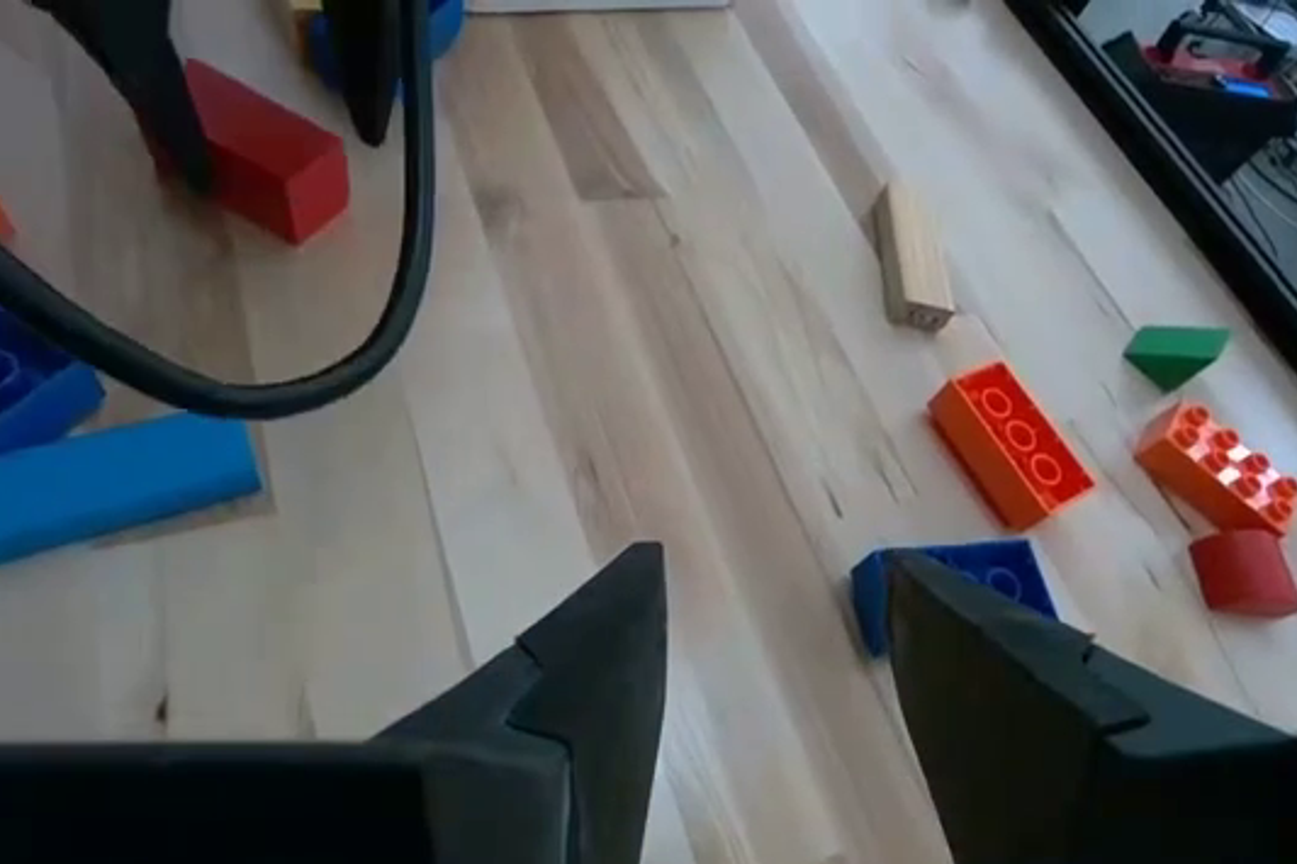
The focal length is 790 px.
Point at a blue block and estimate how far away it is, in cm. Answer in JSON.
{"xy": [30, 500], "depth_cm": 20.2}
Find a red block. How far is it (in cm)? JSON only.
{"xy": [1237, 558], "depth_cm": 31.8}
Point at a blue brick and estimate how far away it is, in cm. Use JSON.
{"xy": [3, 390], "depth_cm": 20.6}
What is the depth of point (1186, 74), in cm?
165.9
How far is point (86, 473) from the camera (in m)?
0.209
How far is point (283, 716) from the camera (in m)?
0.207
